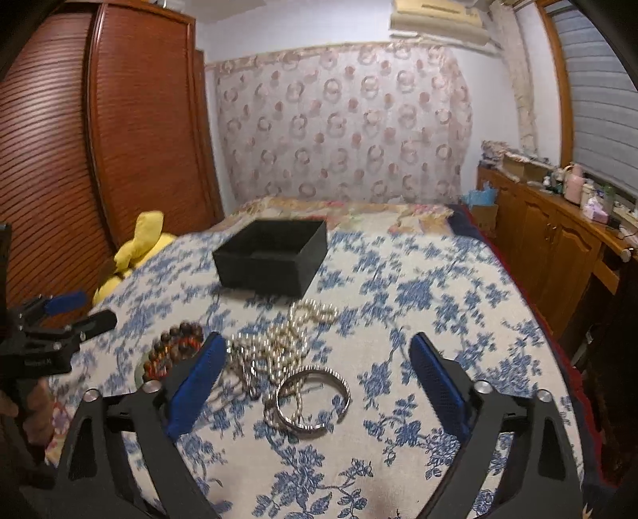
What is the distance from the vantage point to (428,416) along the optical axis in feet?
0.516

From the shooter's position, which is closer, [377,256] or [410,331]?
[410,331]

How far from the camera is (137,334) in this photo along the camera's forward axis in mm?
260

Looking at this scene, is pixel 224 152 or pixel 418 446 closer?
pixel 418 446

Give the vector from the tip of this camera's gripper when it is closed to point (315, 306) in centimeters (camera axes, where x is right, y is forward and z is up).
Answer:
(-0.4, 15.2, -0.6)

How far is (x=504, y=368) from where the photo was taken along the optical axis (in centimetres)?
17.5

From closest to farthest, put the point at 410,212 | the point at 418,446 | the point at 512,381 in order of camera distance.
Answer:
the point at 418,446, the point at 512,381, the point at 410,212

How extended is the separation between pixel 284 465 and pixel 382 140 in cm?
219.6

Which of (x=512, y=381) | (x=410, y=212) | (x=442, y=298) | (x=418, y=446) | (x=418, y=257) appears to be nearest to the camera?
(x=418, y=446)

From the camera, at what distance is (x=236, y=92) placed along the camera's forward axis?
1.780 m

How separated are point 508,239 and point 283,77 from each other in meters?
2.246

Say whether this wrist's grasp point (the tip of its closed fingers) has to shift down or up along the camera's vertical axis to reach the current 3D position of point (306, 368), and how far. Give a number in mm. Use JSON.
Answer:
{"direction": "down", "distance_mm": 51}

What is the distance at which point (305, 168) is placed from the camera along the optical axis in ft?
6.875

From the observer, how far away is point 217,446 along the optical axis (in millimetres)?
148

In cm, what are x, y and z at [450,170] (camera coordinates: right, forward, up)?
(116.9, 181.4, 86.8)

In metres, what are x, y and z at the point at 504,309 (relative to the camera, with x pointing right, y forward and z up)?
(0.236, 0.242, -0.050)

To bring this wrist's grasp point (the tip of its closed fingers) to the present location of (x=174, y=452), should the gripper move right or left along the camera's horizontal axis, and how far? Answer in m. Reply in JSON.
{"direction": "left", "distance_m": 0.037}

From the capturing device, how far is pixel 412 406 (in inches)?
6.63

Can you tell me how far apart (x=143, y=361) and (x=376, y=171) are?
2.155m

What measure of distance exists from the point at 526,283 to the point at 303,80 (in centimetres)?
231.3

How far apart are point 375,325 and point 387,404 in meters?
0.095

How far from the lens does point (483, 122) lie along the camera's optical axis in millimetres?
1525

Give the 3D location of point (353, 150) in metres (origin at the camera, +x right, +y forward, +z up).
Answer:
(0.308, 1.946, 1.032)

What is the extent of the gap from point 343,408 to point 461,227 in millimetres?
1218

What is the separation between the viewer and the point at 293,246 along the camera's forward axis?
40.7 cm

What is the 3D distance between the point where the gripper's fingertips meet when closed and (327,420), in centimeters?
9.2
